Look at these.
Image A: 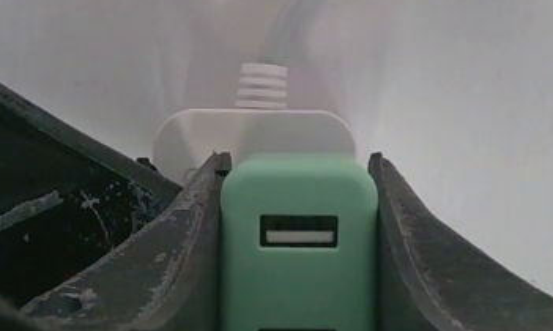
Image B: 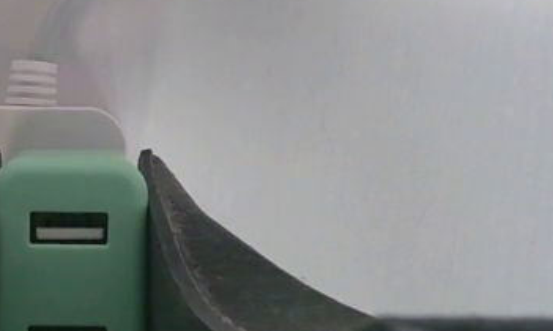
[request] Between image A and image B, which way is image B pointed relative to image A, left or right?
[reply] right
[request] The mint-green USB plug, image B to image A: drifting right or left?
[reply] right
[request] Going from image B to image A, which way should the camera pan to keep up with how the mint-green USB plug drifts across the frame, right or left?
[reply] right
